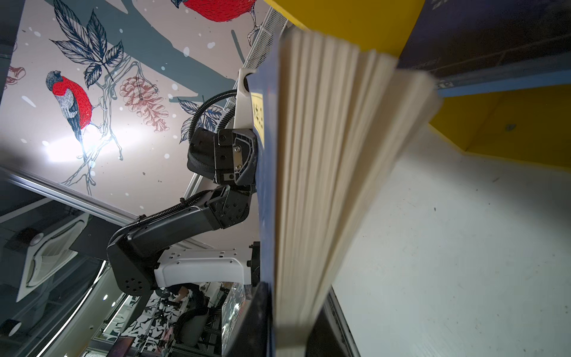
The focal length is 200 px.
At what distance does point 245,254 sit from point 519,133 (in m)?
0.460

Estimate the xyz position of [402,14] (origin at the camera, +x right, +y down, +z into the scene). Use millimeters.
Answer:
(129, -166, 220)

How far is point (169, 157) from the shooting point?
2.239 feet

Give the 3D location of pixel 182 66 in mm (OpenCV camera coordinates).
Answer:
(-313, -314, 615)

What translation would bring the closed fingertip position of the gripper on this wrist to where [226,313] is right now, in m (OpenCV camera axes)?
(-0.222, 0.443, 0.674)

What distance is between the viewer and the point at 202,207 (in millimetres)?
353

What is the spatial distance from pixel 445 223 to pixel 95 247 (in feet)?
3.521

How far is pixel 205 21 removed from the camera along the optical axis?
23.20 inches

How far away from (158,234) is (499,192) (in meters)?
0.502

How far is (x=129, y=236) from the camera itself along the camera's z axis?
14.36 inches

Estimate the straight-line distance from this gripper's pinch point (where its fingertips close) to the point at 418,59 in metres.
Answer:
0.233

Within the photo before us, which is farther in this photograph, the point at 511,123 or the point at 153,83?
the point at 153,83

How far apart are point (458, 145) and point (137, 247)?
1.778ft

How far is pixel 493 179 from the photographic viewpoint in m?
0.240

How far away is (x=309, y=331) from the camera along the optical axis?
0.070 m

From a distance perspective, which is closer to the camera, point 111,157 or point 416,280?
point 416,280

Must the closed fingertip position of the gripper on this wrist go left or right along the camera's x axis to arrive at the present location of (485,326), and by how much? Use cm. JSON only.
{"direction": "right", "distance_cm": 19.6}

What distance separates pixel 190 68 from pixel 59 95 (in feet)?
1.283

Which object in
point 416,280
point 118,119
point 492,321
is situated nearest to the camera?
point 492,321

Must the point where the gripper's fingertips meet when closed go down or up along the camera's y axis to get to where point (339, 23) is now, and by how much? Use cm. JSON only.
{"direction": "up", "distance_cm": 20.3}

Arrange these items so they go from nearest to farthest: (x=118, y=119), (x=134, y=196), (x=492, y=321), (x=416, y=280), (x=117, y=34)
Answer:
(x=492, y=321), (x=416, y=280), (x=117, y=34), (x=118, y=119), (x=134, y=196)

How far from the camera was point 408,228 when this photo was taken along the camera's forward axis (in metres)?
0.312

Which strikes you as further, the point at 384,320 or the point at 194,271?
the point at 194,271

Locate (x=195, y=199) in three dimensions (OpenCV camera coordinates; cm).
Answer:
(-17.1, 4.4, 38.6)

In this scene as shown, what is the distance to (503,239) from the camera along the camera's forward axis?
0.689ft

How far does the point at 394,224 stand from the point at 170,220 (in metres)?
0.391

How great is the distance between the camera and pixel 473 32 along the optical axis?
148 millimetres
